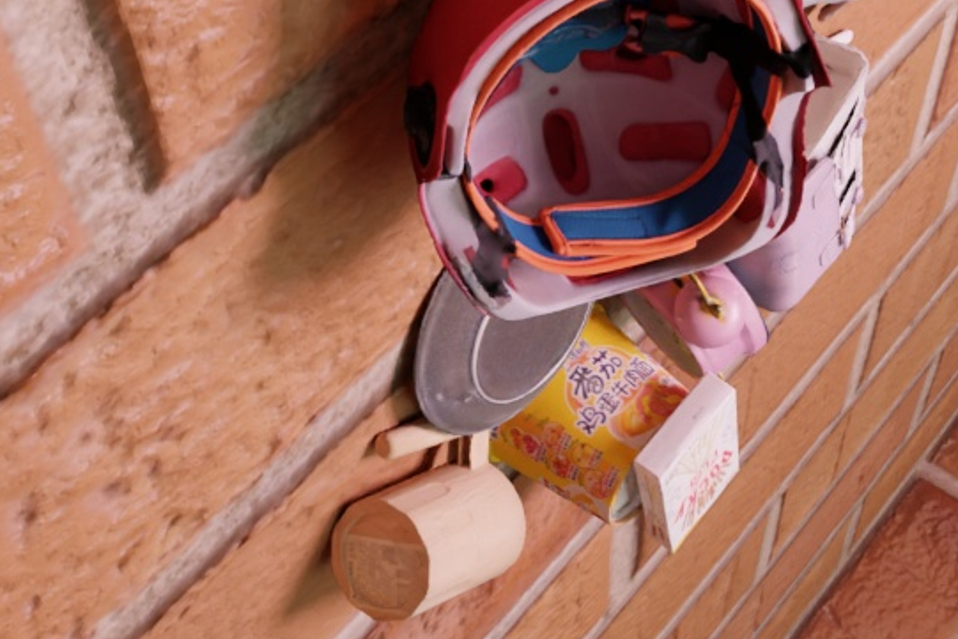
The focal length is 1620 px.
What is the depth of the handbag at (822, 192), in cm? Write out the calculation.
Endpoints: (862, 52), (760, 307)
Actual size ≈ 19.7 cm
Apparent size = √((862 - 760)² + (307 - 52)²) = 275 px
Depth = focal length × actual size / apparent size = 1620 × 19.7 / 275 = 116.1 cm
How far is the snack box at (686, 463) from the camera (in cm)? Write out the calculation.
Endpoints: (736, 391), (643, 508)
Actual size ≈ 10.7 cm
Apparent size = √((736 - 643)² + (508 - 391)²) = 149 px
Depth = focal length × actual size / apparent size = 1620 × 10.7 / 149 = 116.3 cm
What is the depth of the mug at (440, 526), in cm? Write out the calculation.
Endpoints: (336, 580), (516, 490)
Actual size ≈ 13.0 cm
Apparent size = √((516 - 336)² + (580 - 490)²) = 201 px
Depth = focal length × actual size / apparent size = 1620 × 13.0 / 201 = 104.8 cm
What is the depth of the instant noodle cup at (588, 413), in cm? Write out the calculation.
Endpoints: (607, 312), (491, 459)
Actual size ≈ 13.5 cm
Apparent size = √((607 - 491)² + (459 - 312)²) = 187 px
Depth = focal length × actual size / apparent size = 1620 × 13.5 / 187 = 117.0 cm
